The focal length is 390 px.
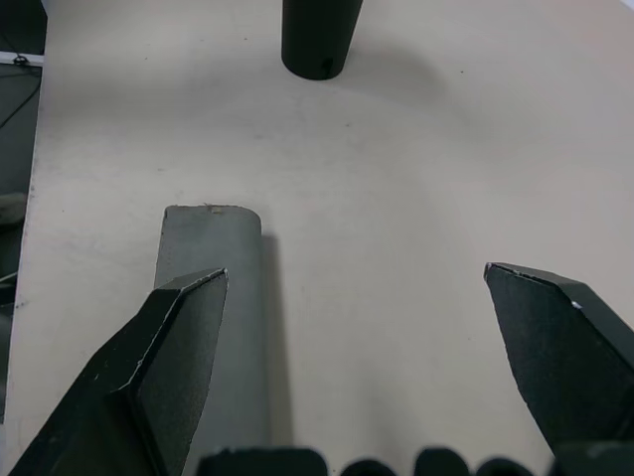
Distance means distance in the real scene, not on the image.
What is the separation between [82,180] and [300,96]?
0.572 ft

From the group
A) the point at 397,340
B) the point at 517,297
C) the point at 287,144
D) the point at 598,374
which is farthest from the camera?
the point at 287,144

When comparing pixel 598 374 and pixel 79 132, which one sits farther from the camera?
pixel 79 132

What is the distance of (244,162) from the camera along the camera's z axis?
269mm

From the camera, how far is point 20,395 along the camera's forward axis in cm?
17.2

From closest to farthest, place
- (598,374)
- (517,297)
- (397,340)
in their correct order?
(598,374)
(517,297)
(397,340)

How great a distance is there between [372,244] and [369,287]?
0.102 feet

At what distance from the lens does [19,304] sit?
192mm

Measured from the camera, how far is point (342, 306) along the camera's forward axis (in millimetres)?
222

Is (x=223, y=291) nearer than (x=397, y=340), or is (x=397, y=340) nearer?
(x=223, y=291)

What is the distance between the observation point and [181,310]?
75 mm

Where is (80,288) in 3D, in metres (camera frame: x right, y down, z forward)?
(-0.124, 0.027, 0.203)

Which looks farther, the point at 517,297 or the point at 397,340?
the point at 397,340

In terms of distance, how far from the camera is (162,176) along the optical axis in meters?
0.25

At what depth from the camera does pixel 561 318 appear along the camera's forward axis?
7.4 cm

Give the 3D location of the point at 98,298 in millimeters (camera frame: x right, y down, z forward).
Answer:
(-114, 32, 202)

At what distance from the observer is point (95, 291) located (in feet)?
0.67

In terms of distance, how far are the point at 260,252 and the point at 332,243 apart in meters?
0.05

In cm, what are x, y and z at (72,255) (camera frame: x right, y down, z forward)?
(-13.4, 1.0, 21.1)

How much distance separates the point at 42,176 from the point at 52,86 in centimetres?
8.8

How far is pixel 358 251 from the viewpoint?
0.24 m

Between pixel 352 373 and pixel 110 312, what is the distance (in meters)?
0.13

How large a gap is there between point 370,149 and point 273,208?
0.322 feet
